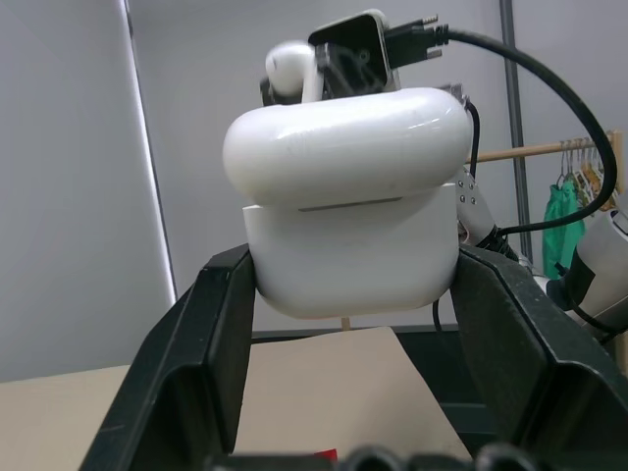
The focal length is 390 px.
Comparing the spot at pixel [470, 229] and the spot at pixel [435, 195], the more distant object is the spot at pixel [470, 229].
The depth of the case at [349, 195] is 77 millimetres.
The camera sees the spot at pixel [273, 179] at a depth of 75 millimetres.
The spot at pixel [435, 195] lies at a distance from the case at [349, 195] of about 21 millimetres.
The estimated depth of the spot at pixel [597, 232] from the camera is 293 millimetres.
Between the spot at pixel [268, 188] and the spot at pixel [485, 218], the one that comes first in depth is the spot at pixel [268, 188].
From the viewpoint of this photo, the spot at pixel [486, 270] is 80 millimetres away.
